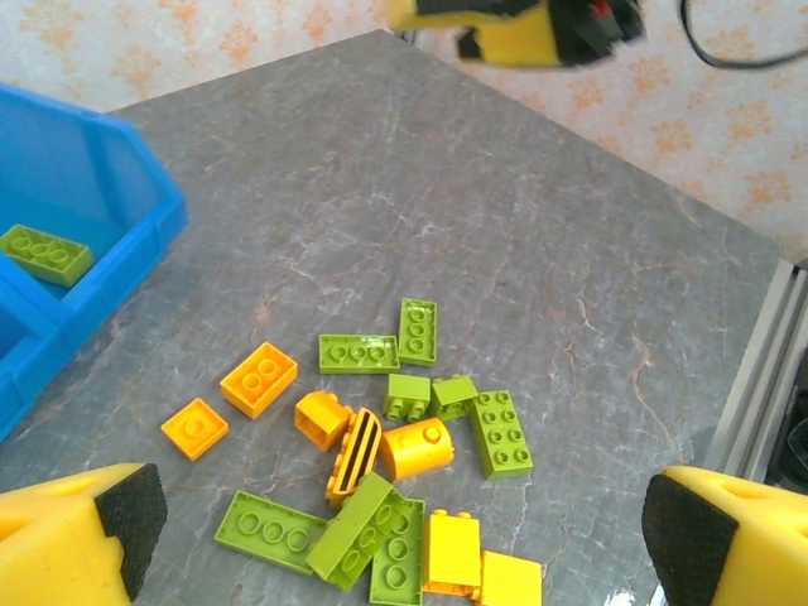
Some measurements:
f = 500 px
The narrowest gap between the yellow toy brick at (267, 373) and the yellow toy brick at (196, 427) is 1.1 cm.
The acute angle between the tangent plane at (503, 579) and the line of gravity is 88 degrees.
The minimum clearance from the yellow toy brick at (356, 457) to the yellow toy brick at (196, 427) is 7.8 cm.
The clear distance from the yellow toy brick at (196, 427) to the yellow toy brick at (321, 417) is 4.5 cm.
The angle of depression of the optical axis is 49 degrees.
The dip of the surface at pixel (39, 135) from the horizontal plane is 89 degrees.
